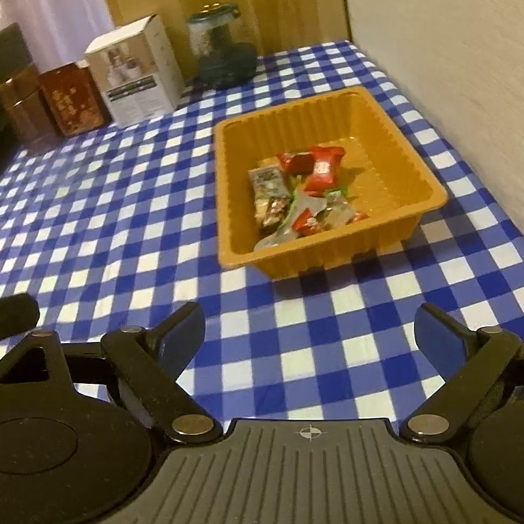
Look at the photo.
Is the orange tray at (390, 183)'s pixel x-coordinate greater than half the image width? Return JSON. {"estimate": "yes"}
Suppose the image is cut down the middle and the two halves trade places. Would the part of the orange tray at (390, 183) then sit in the left-hand half? Return JSON. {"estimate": "yes"}
